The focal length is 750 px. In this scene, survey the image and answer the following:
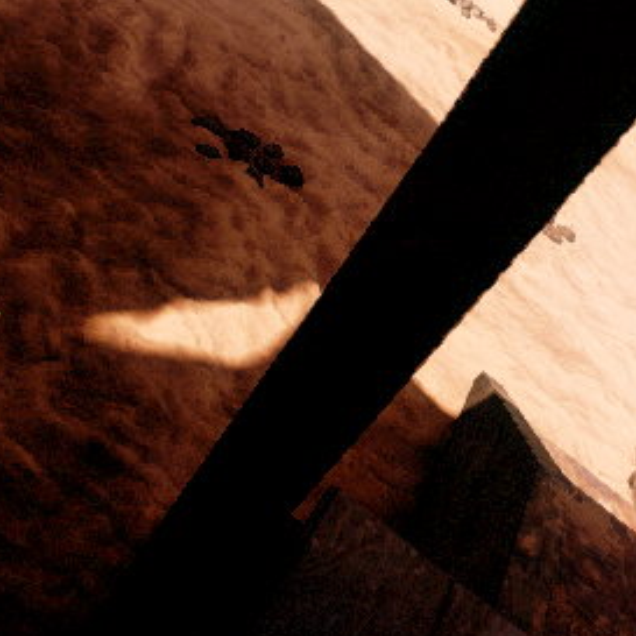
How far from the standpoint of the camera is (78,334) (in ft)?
7.08

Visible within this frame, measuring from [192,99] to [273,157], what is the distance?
0.45 metres

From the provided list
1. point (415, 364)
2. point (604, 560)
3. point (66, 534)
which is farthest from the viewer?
point (604, 560)

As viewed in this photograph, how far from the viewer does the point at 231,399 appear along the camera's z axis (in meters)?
2.37

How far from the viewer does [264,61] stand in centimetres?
416

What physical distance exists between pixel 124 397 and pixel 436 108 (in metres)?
3.50

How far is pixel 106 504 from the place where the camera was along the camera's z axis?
189cm

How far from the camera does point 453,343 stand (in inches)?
129

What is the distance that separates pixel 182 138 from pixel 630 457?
2.41 meters

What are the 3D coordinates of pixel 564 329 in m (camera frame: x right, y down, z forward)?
(1.31, 0.05, 3.78)

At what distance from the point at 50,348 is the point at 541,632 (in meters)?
1.40

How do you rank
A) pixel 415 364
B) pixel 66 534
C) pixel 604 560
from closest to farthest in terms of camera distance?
pixel 415 364, pixel 66 534, pixel 604 560

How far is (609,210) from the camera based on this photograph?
5093mm

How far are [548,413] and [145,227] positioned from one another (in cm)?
185

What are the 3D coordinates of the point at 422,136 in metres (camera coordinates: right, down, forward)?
(0.68, -1.15, 4.55)

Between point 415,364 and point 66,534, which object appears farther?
point 66,534

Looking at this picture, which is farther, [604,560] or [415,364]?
[604,560]

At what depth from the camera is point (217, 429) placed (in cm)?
225

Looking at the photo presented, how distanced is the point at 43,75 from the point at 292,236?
3.67ft

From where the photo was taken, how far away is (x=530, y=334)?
357 cm

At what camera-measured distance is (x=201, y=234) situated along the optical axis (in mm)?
2808

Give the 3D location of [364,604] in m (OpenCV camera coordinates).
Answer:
(0.08, 0.43, 1.16)
